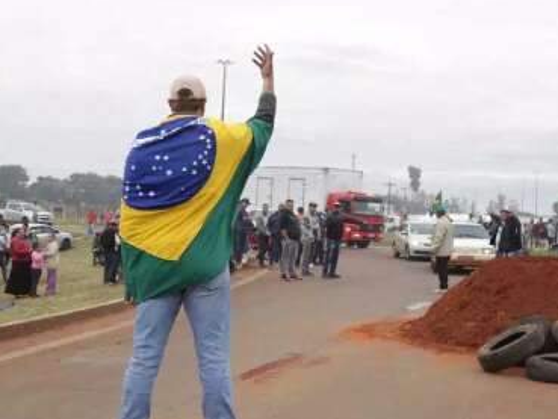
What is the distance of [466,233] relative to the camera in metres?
24.1

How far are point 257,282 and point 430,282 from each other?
4078 mm

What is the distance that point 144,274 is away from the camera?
4.16 m

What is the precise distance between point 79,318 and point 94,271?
1510 centimetres

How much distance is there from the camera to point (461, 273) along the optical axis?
23395 millimetres

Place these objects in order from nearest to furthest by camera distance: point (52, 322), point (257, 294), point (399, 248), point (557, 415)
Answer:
point (557, 415) < point (52, 322) < point (257, 294) < point (399, 248)

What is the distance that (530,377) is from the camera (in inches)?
269

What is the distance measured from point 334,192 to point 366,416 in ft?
128

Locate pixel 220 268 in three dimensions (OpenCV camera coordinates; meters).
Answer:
(-0.28, 0.29, 4.16)

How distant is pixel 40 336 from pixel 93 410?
4.38 m

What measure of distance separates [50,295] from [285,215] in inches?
211

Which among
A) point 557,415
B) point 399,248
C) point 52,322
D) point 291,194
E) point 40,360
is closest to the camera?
point 557,415

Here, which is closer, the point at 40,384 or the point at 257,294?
the point at 40,384

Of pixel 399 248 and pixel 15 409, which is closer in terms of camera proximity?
pixel 15 409

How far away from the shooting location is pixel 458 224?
24.7 meters

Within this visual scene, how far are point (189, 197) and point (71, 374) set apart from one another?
4.30 meters

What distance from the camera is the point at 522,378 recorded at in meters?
6.92

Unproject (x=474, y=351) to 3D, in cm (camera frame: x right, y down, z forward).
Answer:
(194, 142, 829)

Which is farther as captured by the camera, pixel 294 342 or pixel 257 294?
pixel 257 294

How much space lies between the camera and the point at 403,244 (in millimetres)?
30543

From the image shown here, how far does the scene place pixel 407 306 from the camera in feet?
45.7

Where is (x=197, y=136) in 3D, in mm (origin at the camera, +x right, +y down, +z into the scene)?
(-390, -349, 4131)

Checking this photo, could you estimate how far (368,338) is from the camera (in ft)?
30.9
